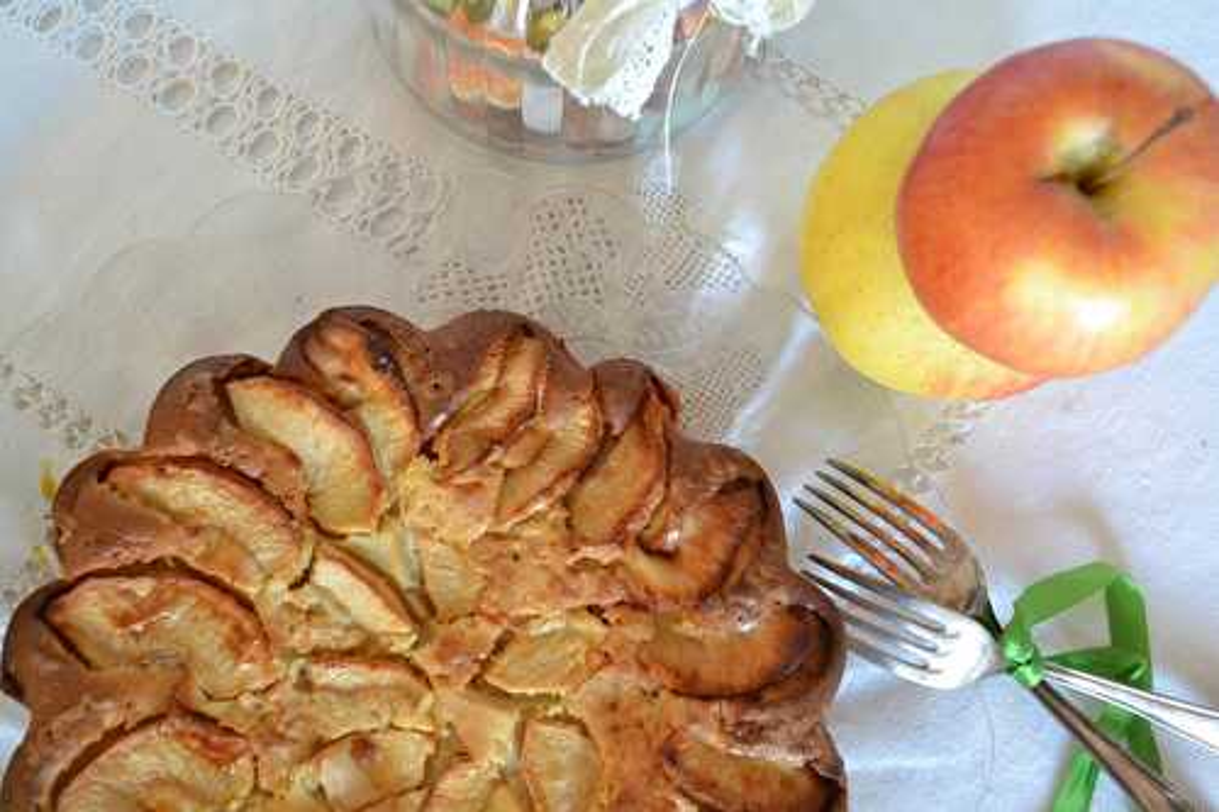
Question: For this image, determine the depth of the silver fork at (952, 588). Roughly is fine.
Answer: 60 cm

Question: Would a ruler show the arranged apple slice at (174, 520) as wider than 1 cm? Answer yes or no.
Answer: Yes

Question: For my lab report, what is the width of the fork tines at (881, 523)? Roughly is fine.
Answer: 2 cm

Question: Need the red and yellow apple at (876, 262)'s length. Roughly is fine.
Answer: 8 cm

